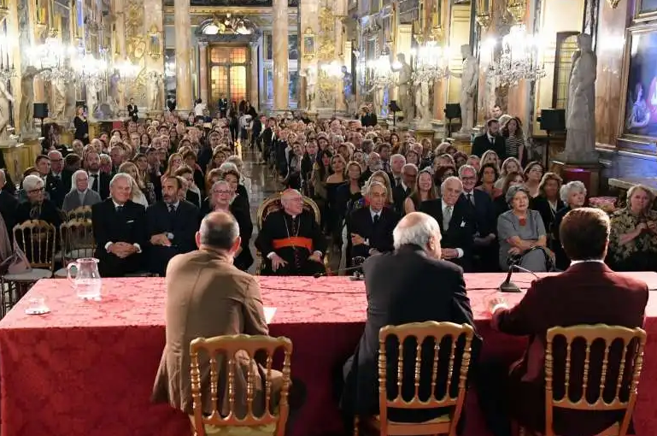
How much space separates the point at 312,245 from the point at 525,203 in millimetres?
1815

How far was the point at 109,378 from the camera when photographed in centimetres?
376

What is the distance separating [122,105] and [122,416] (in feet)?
93.8

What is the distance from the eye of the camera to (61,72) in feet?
64.2

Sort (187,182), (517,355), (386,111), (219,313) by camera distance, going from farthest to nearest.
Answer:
(386,111)
(187,182)
(517,355)
(219,313)

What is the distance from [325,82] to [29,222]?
24.7 meters

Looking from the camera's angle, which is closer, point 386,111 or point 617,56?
point 617,56

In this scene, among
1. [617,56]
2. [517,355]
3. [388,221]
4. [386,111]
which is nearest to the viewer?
[517,355]

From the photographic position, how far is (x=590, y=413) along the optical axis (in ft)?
11.3

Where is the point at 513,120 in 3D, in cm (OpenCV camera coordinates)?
(290, -151, 1165)

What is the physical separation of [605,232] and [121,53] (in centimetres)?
3053

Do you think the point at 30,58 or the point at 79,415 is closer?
the point at 79,415

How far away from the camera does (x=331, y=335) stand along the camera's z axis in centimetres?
380

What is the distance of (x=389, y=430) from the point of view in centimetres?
342

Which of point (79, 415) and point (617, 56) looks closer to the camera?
point (79, 415)

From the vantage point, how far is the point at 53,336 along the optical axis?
364cm

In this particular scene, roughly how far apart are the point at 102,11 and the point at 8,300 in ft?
82.9

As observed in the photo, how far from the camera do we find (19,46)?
51.2 feet

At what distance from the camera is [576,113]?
10272 millimetres

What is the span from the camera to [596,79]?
36.5 ft

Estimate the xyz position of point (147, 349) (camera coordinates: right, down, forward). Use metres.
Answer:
(-0.91, 0.66, 3.73)

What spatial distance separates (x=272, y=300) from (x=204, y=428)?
102cm

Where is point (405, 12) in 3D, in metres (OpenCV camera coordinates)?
(2.25, -6.01, 21.80)
